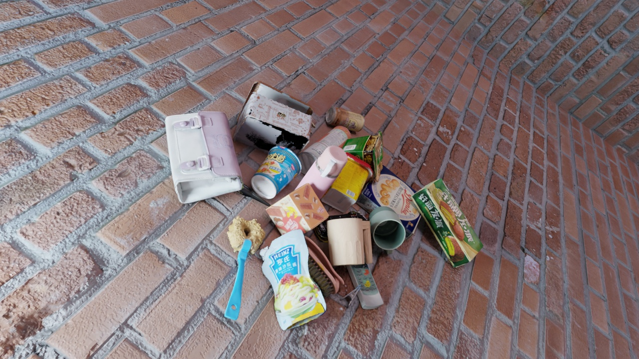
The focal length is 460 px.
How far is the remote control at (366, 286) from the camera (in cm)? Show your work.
Edges: (357, 265), (373, 309)
Physical span parallel to the image plane ≈ 11.1 cm
Span in pixels = √((373 − 357)² + (309 − 265)²) = 47 px
Depth = focal length × physical span / span in pixels = 460 × 11.1 / 47 = 108.6 cm
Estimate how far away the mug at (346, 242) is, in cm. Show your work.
Edges: (349, 218), (349, 265)
Physical span parallel to the image plane ≈ 11.0 cm
Span in pixels = 265 − 218 = 47 px
Depth = focal length × physical span / span in pixels = 460 × 11.0 / 47 = 107.7 cm
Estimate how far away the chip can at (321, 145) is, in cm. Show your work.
Edges: (301, 164), (348, 129)
Physical span parallel to the image plane ≈ 16.7 cm
Span in pixels = √((348 − 301)² + (164 − 129)²) = 59 px
Depth = focal length × physical span / span in pixels = 460 × 16.7 / 59 = 130.2 cm
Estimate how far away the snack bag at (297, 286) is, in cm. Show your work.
Edges: (278, 237), (305, 323)
Physical span parallel to the image plane ≈ 18.7 cm
Span in pixels = √((305 − 278)² + (323 − 237)²) = 90 px
Depth = focal length × physical span / span in pixels = 460 × 18.7 / 90 = 95.6 cm
